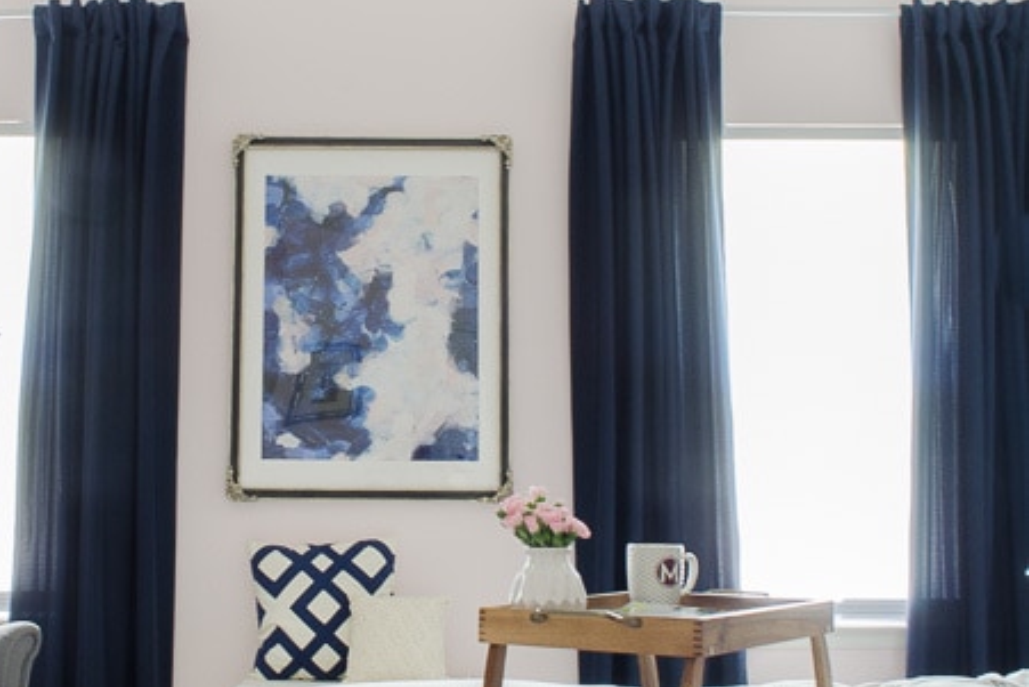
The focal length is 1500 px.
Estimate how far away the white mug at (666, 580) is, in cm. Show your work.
Edges: (626, 575), (698, 575)
True size ≈ 13.8 cm
Size in the image = 698 − 626 = 72 px
Distance = focal length × true size ÷ size in the image = 1500 × 13.8 ÷ 72 = 287.5 cm
